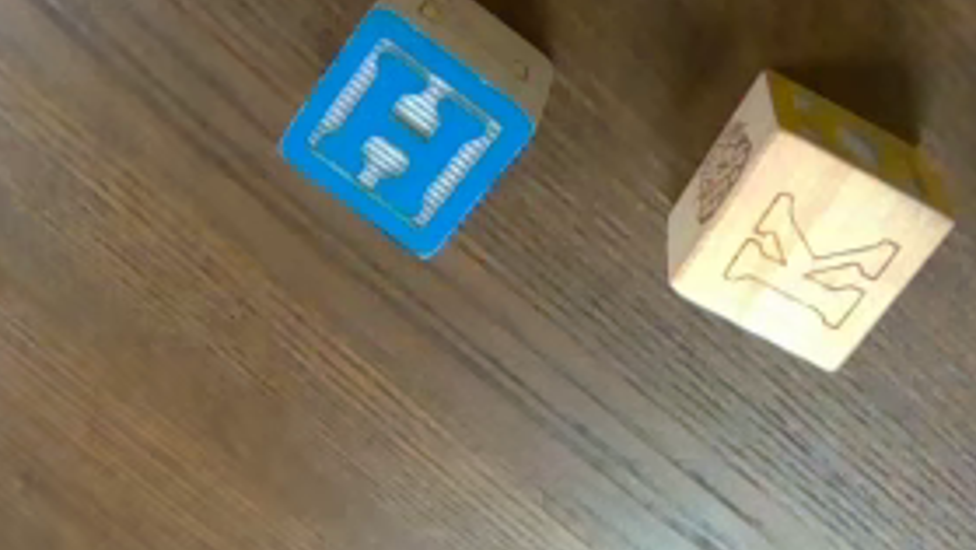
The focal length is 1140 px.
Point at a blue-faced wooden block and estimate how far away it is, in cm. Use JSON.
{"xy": [418, 117], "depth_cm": 16.8}
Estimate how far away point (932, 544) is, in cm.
22.4
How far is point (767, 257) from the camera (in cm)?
17.0
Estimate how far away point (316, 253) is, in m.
0.22
